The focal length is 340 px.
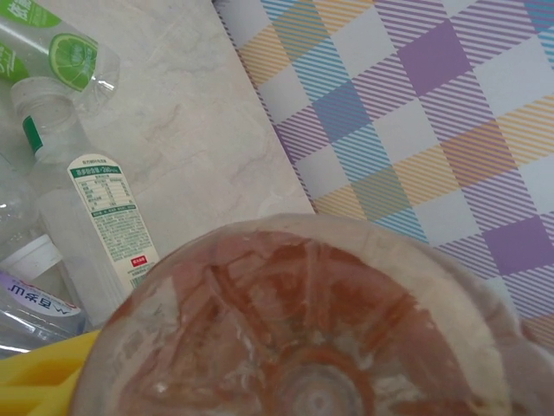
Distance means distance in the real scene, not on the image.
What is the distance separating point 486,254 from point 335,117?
370 millimetres

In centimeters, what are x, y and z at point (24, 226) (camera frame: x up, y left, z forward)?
(-1.2, 16.3, 22.2)

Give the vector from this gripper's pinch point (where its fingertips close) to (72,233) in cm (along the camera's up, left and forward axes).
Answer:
(1.8, 14.0, 14.3)

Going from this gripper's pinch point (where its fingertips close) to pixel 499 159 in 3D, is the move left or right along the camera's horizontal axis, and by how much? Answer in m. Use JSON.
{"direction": "right", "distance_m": 0.375}

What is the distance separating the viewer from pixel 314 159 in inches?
27.38

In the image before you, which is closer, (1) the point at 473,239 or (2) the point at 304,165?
(1) the point at 473,239

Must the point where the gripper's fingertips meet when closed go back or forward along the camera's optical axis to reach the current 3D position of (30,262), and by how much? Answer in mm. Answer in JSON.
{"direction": "forward", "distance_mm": 123}

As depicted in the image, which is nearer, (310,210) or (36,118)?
(36,118)

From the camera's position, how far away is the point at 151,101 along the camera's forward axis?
16.55 inches

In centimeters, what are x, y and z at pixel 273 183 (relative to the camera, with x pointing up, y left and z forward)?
(4.4, -0.3, 58.8)

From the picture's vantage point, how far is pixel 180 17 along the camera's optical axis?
54.4cm

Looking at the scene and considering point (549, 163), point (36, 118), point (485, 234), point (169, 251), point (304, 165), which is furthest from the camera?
point (304, 165)

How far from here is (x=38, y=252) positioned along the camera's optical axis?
0.718ft

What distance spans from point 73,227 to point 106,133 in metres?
0.150

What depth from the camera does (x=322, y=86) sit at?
0.651m

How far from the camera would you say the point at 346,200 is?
68.8cm

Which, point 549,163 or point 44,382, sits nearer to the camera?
point 44,382

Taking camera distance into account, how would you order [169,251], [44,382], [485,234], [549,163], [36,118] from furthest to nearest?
[485,234]
[549,163]
[169,251]
[36,118]
[44,382]

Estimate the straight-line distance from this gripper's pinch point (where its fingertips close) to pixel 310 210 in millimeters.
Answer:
577

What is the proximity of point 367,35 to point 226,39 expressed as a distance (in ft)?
0.853

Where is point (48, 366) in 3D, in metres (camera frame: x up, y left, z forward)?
(-0.032, 0.046, 0.069)

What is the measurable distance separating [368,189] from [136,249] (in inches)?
19.98

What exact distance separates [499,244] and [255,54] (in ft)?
1.911

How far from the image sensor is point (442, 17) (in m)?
0.538

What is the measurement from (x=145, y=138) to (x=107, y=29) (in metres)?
0.145

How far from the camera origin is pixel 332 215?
70.9 centimetres

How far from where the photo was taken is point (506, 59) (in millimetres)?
516
